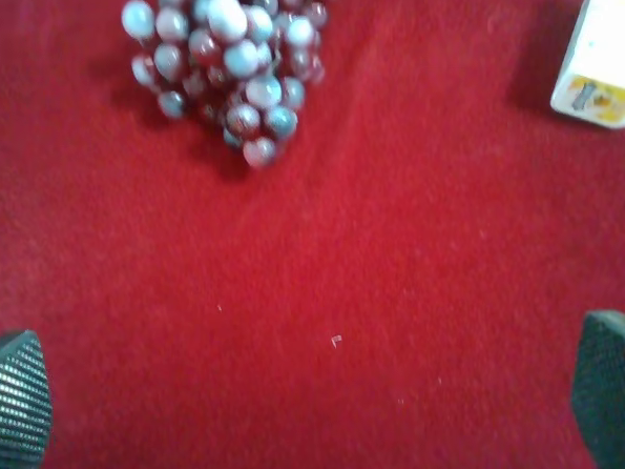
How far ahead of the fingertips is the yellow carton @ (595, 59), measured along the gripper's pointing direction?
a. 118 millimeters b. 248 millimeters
b

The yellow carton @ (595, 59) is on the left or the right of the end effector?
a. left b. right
b

